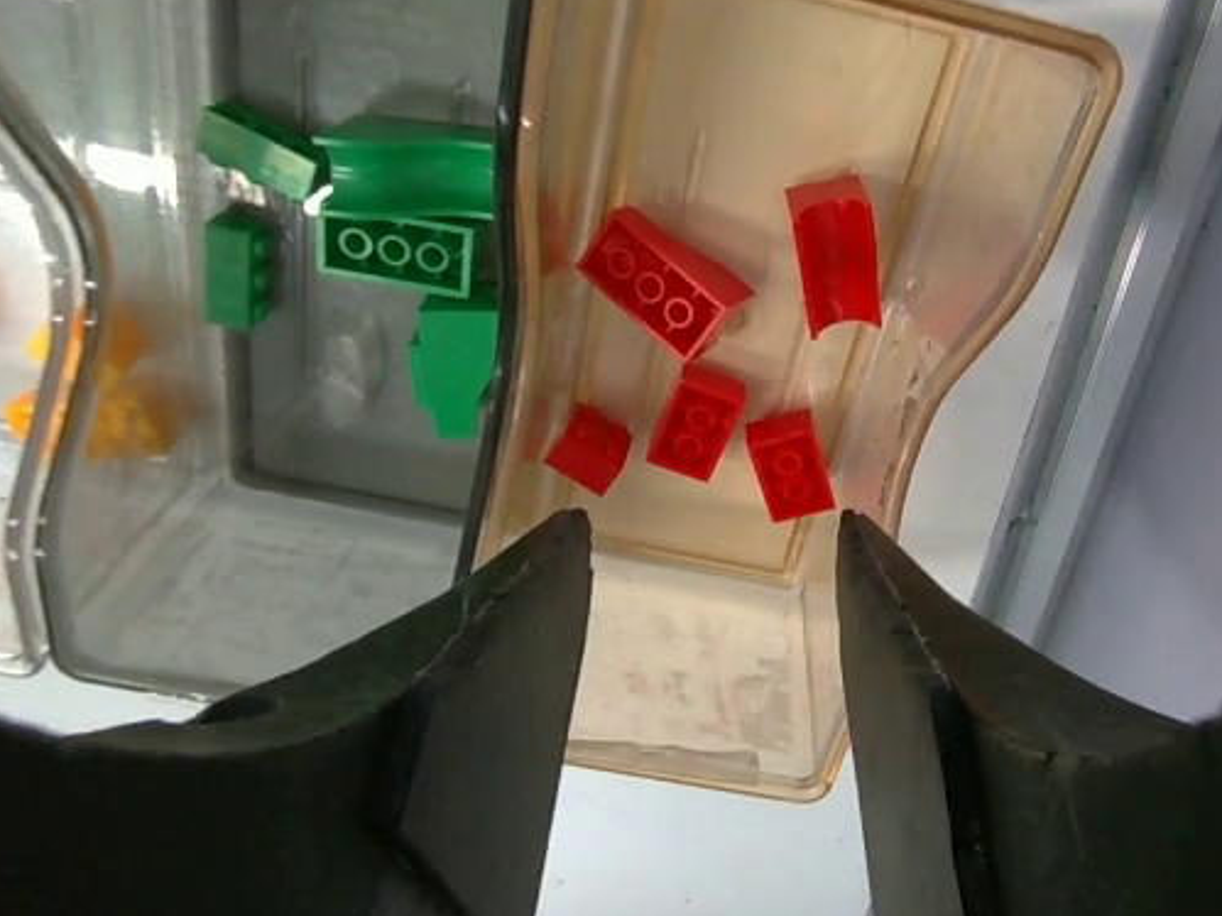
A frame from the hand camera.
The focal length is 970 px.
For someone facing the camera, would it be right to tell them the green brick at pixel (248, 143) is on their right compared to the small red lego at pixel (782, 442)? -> Yes.
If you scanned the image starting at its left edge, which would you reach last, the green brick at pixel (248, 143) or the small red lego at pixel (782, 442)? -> The small red lego.
